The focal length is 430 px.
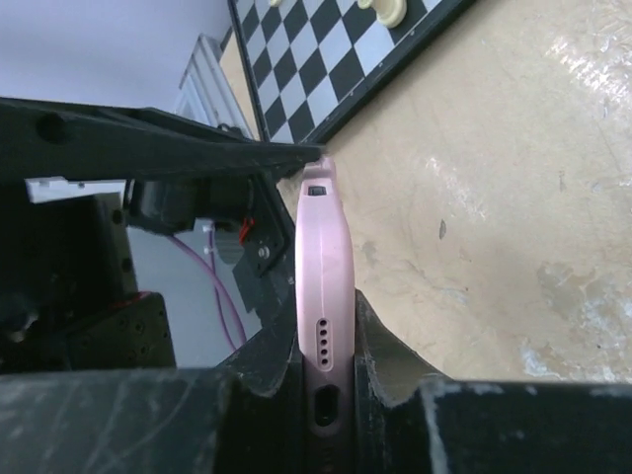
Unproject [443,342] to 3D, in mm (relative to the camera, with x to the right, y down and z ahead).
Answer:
(97, 80, 320)

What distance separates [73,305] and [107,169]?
0.069m

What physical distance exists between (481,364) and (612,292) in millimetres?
99

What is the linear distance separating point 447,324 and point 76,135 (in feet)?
0.910

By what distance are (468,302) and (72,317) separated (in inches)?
9.79

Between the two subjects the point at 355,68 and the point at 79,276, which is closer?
the point at 79,276

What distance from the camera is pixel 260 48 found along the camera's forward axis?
1.643 ft

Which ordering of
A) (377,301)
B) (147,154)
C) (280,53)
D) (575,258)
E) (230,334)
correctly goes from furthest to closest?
1. (230,334)
2. (280,53)
3. (377,301)
4. (575,258)
5. (147,154)

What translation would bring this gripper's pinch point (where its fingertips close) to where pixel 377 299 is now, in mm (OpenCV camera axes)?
(50, 27, 226)

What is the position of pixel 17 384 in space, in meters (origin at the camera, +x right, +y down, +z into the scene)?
(-0.024, 0.012, 0.035)

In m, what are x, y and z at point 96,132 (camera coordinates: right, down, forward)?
(-0.056, -0.027, 0.112)

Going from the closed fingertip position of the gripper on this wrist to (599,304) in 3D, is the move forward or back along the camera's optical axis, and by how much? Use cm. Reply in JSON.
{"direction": "forward", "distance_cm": 9.2}

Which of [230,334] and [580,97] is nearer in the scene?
[580,97]

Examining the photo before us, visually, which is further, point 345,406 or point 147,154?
point 147,154

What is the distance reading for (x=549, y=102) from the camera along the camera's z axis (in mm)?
265

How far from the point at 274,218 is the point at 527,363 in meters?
0.298

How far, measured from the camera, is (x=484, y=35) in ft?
0.991

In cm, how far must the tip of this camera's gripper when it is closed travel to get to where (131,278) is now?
8.6

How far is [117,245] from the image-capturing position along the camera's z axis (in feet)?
0.566

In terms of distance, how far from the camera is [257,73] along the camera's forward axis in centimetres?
50.1

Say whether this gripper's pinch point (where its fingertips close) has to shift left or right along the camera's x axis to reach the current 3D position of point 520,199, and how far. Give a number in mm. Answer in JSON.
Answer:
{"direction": "right", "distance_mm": 132}

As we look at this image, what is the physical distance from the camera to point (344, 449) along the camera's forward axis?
0.091 m

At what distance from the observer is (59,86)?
631 mm

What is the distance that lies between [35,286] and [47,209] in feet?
0.092

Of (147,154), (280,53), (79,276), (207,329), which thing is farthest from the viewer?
(207,329)

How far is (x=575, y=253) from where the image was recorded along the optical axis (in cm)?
25.1

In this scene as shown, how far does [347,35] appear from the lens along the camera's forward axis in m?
0.384
